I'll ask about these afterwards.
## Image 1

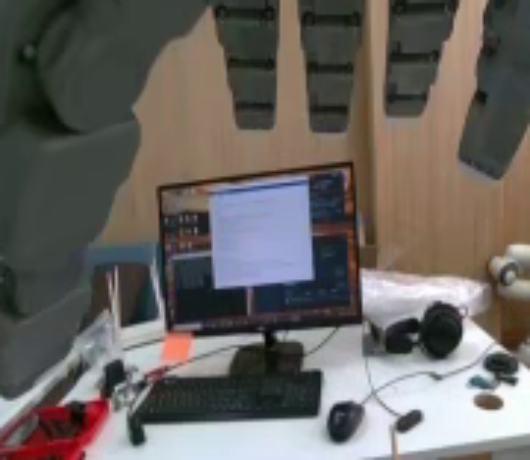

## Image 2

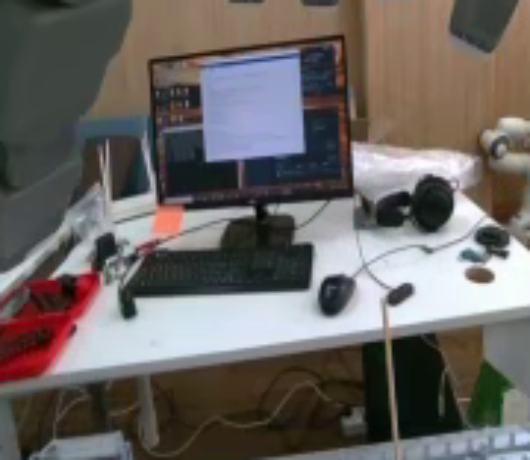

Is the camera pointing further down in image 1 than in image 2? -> No.
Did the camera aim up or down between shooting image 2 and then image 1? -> Up.
